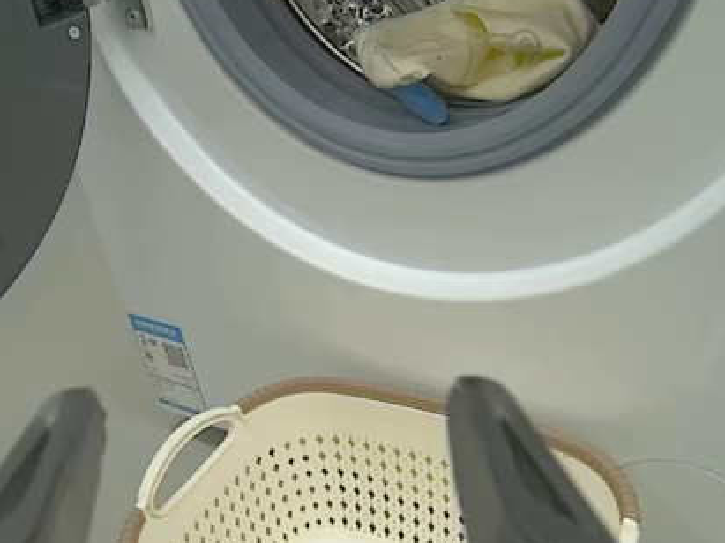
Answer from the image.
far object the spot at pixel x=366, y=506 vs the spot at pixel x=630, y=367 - The spot at pixel x=366, y=506.
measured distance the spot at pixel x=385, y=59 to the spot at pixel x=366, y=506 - 33.8 cm.
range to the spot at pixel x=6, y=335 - 99.2 cm.
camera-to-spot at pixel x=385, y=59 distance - 57.7 cm.
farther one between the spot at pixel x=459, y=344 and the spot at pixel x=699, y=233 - The spot at pixel x=459, y=344.
